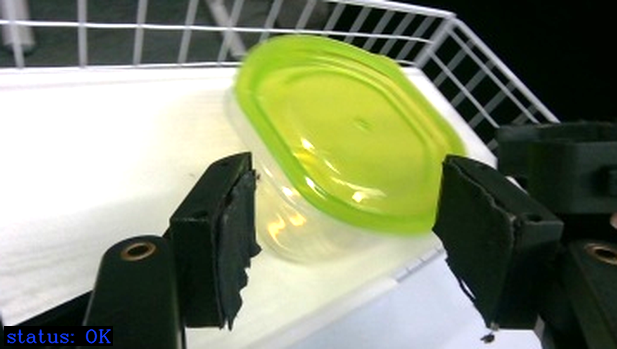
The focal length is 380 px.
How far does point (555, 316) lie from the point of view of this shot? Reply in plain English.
From where the picture was taken, point (555, 316) is about 7.1 cm away.
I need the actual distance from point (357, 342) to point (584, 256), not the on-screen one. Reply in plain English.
The real-world distance between point (357, 342) and point (584, 256) is approximately 34.6 cm.
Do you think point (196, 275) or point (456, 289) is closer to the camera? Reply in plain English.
In the comparison between point (196, 275) and point (456, 289), the closer to the camera is point (196, 275).
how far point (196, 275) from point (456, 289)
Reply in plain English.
Between point (196, 275) and point (456, 289), the distance is 46.7 cm.
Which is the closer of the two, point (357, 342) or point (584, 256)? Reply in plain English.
For point (357, 342) versus point (584, 256), closer to the camera is point (584, 256).
